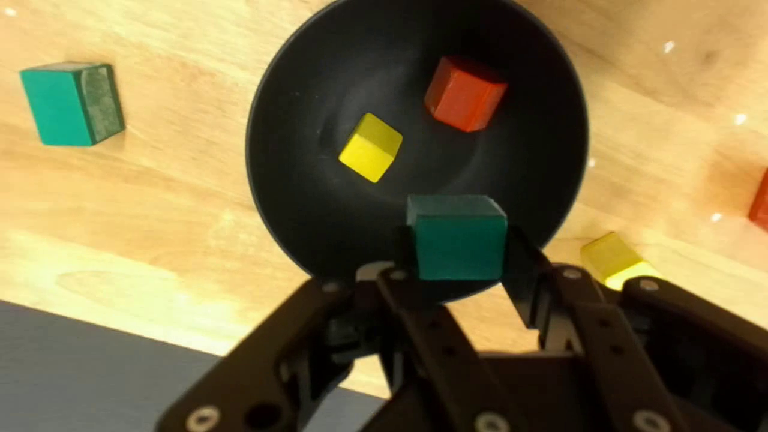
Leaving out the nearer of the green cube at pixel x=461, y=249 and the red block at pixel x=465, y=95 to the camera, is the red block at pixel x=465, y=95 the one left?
yes
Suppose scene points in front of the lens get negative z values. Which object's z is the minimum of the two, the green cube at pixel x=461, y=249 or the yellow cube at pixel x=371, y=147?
the yellow cube
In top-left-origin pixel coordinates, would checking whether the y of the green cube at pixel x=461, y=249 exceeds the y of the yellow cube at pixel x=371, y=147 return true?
yes
